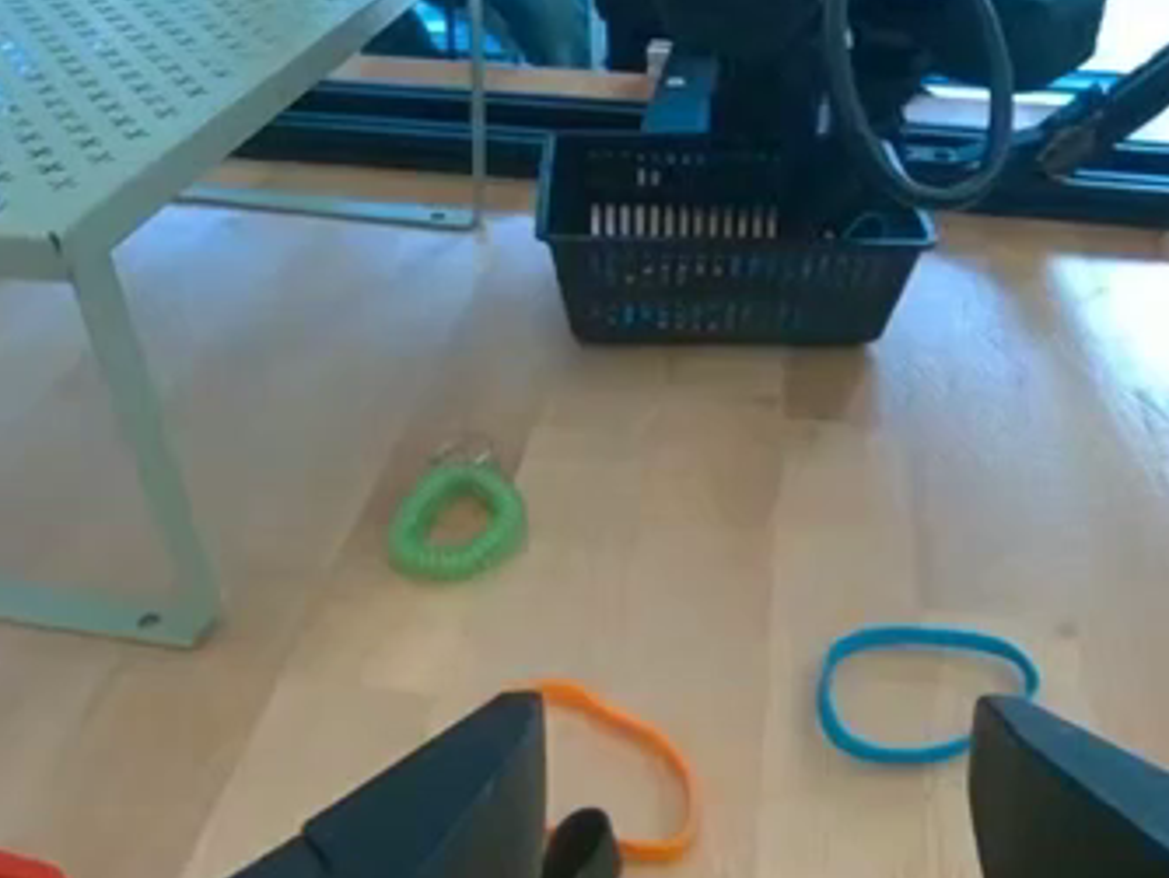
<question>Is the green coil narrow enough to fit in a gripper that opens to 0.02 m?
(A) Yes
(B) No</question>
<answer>B</answer>
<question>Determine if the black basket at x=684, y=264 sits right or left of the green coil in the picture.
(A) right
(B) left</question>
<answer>A</answer>
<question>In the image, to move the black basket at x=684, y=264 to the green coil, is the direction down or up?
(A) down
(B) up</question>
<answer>A</answer>
